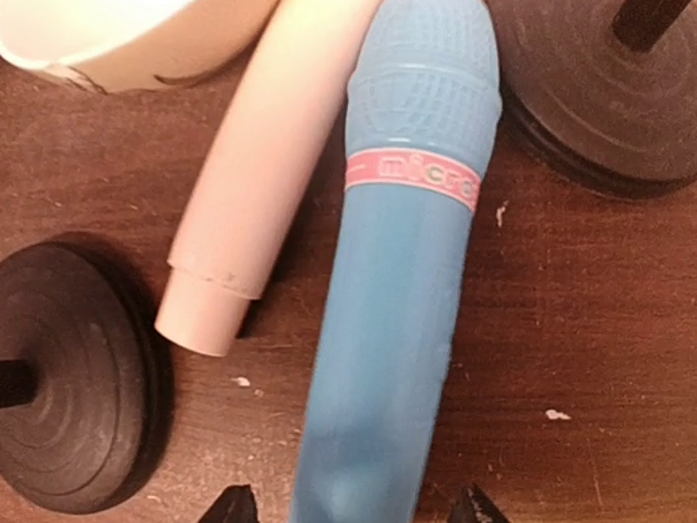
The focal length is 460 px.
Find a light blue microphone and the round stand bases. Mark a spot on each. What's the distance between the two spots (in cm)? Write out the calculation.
Light blue microphone: at (398, 279), depth ~ 10.3 cm
Round stand bases: at (54, 387), depth ~ 13.6 cm
Gap across the image ~ 12.2 cm
Depth gap = 13.6 - 10.3 = 3.3 cm
Total distance = sqrt(gap across the image**2 + depth gap**2) = sqrt(12.2**2 + 3.3**2) = 12.6 cm
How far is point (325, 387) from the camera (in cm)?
10.4
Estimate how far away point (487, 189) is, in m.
0.145
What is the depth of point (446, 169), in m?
0.105
